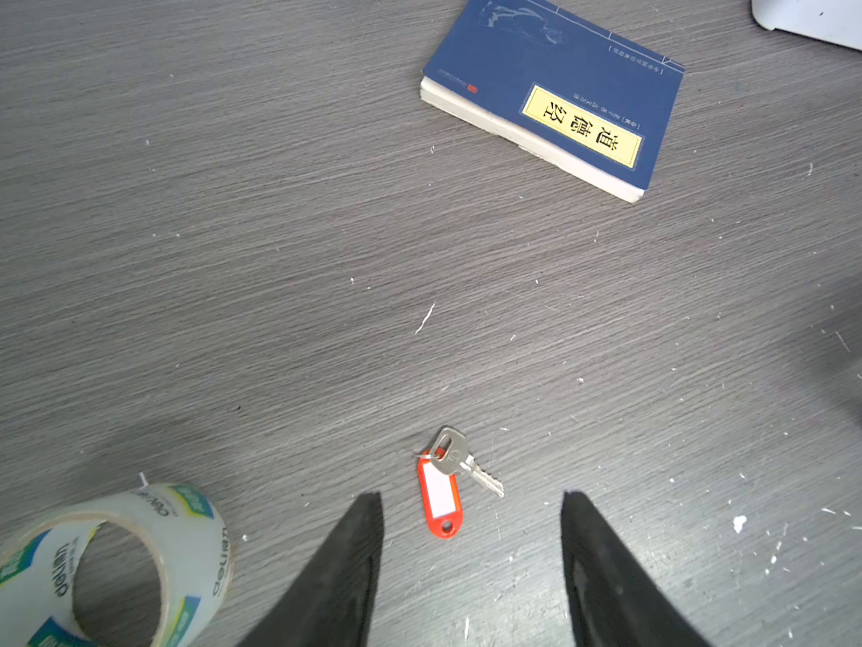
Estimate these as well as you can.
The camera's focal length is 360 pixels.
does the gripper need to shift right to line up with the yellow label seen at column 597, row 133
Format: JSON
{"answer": true}
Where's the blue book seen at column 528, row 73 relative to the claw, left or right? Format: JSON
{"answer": "right"}
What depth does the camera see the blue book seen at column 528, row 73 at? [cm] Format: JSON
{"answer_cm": 28.2}
